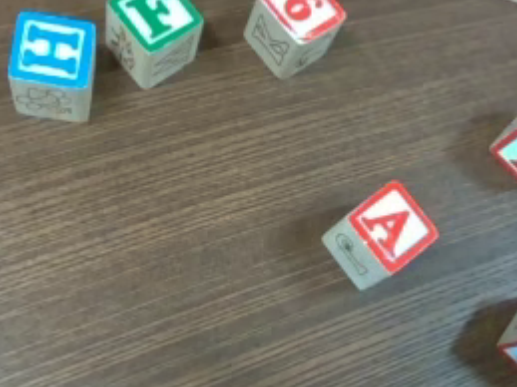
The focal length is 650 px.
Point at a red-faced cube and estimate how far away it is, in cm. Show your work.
Position in the image: (384, 232)
Edges: (341, 267), (418, 207)
Size in the image = √((418 − 341)² + (267 − 207)²) = 98 px
Physical size ≈ 4.0 cm
Distance = focal length × physical size ÷ size in the image = 650 × 4.0 ÷ 98 = 26.5 cm
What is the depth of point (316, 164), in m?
0.290
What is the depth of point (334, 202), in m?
0.287
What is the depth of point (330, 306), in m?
0.274
